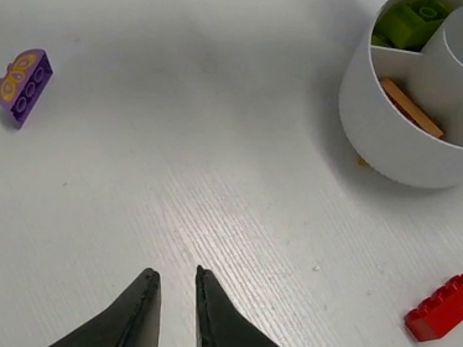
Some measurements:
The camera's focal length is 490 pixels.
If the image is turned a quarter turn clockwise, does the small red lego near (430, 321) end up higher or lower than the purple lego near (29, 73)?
lower
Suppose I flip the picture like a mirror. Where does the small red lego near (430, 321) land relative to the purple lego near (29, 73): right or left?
left
